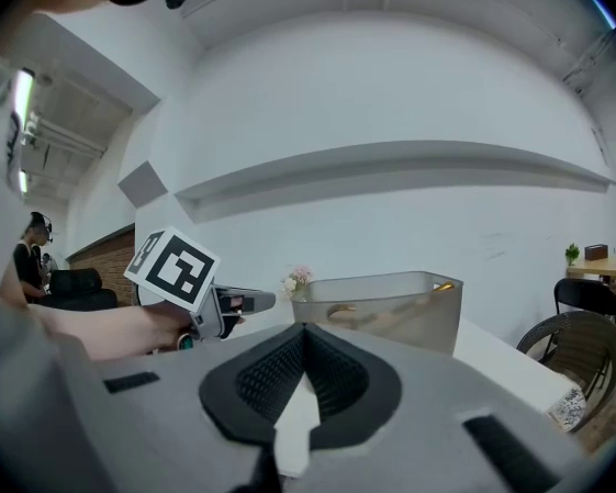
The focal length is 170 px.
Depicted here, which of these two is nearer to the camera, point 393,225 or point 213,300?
point 213,300

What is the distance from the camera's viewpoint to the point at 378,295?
50.7 cm

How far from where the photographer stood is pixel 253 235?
0.801 meters

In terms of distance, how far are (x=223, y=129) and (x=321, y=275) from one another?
89.8cm

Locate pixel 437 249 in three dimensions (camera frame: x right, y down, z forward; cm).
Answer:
(59.3, 1.7, 65.1)

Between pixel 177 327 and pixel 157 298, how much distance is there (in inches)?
34.31

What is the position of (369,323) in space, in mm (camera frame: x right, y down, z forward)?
(116, 145, 287)

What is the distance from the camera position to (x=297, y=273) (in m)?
0.620

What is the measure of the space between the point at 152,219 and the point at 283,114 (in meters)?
0.910

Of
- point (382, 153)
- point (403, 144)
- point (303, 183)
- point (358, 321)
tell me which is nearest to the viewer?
point (358, 321)

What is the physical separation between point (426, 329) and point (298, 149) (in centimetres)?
70.9

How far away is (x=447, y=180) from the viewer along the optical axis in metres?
0.648

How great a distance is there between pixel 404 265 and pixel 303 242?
46.7cm

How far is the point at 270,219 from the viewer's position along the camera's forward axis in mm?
788

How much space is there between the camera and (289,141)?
2.048 ft

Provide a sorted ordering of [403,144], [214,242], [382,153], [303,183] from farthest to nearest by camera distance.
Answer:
[214,242] > [303,183] > [382,153] > [403,144]

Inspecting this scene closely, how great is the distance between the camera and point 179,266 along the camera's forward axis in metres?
0.135

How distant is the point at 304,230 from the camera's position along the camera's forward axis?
758 millimetres

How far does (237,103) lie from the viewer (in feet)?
2.283

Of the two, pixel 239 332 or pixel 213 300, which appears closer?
pixel 213 300

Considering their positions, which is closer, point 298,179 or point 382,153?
point 382,153

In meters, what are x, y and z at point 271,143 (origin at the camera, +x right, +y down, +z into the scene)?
(-0.155, -0.448, 0.638)

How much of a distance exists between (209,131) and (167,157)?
28.1 centimetres
